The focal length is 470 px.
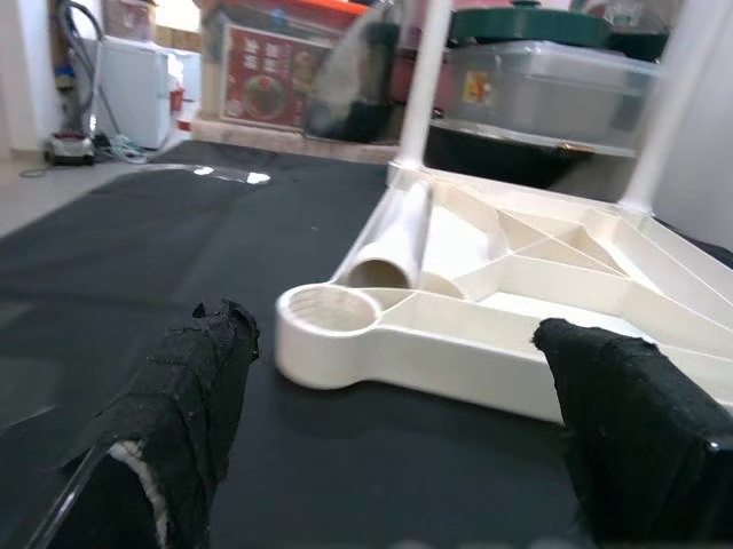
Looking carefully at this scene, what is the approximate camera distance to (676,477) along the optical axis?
6.4 centimetres

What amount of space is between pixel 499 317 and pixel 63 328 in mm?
241

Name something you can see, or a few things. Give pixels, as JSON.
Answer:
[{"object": "loose white tube", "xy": [389, 246]}]

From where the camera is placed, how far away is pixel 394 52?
1.083 meters

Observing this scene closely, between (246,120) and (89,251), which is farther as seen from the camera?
(246,120)

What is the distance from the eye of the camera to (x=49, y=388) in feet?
0.697

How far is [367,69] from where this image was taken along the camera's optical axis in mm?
1046

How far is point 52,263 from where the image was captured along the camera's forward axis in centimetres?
31.7

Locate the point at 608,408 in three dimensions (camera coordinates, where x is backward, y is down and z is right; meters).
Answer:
(-0.079, 0.023, 0.040)

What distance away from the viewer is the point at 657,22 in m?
0.817

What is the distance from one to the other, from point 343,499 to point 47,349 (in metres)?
0.171

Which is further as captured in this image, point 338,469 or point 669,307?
point 669,307

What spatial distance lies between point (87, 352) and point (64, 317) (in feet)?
0.133

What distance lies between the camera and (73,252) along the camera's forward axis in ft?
1.108

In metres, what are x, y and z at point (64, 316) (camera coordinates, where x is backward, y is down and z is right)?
(-0.265, 0.024, -0.176)

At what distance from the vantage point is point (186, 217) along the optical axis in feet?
1.436

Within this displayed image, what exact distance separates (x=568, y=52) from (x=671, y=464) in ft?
2.760

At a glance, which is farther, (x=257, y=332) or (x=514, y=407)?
(x=514, y=407)
